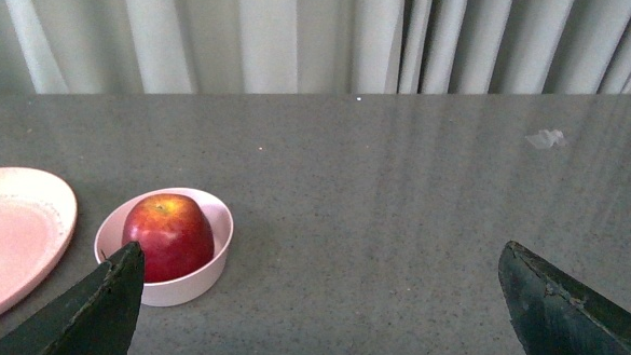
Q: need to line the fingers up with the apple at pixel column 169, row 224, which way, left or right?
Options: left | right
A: left
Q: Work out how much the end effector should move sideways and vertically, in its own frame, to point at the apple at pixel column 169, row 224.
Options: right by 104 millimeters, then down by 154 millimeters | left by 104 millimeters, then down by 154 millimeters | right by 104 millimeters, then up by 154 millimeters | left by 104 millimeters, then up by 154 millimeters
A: left by 104 millimeters, then down by 154 millimeters
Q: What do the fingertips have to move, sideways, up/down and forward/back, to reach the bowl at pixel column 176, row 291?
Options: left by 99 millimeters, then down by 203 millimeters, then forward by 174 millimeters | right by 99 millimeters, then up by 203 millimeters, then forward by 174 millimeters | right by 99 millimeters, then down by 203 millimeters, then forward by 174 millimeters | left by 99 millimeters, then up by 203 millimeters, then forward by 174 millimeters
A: left by 99 millimeters, then down by 203 millimeters, then forward by 174 millimeters
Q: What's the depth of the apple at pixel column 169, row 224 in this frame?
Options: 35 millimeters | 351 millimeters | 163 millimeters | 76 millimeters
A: 351 millimeters
